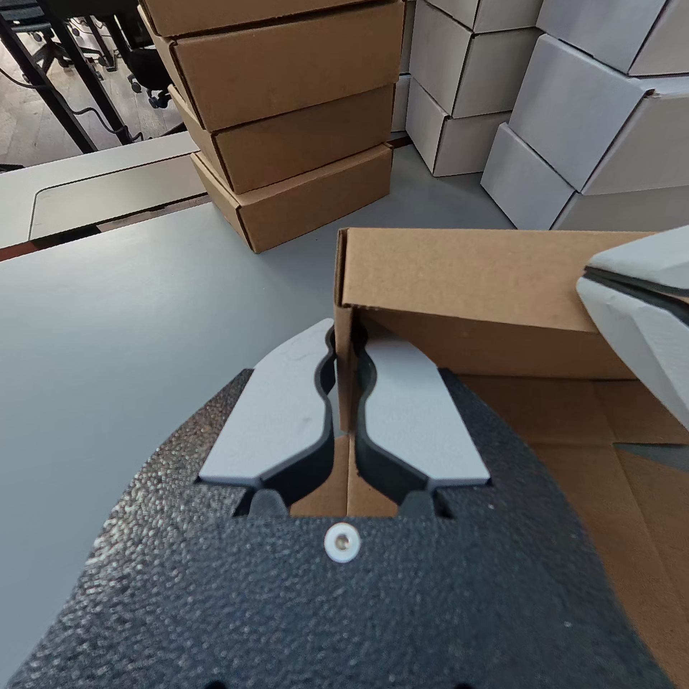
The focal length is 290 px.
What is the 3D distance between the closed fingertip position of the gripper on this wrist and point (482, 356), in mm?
84

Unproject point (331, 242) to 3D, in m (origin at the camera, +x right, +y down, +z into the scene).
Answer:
(-0.011, -0.091, 0.257)

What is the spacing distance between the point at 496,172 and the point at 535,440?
0.237m

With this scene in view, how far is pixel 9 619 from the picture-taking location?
0.420 ft

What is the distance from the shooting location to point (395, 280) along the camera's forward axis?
0.089m

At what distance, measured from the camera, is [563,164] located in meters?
0.196

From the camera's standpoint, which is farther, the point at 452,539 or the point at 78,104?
the point at 78,104

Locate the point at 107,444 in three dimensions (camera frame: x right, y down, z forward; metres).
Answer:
(-0.138, 0.058, 0.168)

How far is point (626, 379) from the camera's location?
0.176m

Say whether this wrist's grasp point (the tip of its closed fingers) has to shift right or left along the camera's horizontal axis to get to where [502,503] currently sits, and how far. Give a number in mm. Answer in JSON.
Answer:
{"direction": "right", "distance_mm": 32}

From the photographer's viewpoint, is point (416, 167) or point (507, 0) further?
point (416, 167)

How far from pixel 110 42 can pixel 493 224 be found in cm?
468.2

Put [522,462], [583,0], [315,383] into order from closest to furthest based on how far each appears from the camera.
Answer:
[522,462], [315,383], [583,0]

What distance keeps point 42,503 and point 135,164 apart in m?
0.359

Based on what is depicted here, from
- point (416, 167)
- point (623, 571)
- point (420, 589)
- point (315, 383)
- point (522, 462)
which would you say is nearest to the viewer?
point (420, 589)

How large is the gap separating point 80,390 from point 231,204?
0.165 metres

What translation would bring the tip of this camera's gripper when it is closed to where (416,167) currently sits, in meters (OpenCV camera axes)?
(0.080, -0.185, 0.175)

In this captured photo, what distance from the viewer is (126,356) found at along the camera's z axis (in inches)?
7.85

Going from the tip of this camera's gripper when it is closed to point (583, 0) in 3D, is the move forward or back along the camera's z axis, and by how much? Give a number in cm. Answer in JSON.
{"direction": "forward", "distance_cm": 2.4}

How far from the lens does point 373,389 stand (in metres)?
0.086

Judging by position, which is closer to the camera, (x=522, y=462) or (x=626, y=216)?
(x=522, y=462)

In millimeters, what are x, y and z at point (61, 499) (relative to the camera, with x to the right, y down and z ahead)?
(-150, 82, 153)

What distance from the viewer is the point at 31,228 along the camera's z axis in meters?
0.281

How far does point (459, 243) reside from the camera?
0.100 meters

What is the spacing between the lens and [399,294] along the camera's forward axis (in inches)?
3.39

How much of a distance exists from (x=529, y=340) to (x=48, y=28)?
4.062 metres

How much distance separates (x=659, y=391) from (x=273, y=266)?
0.233 metres
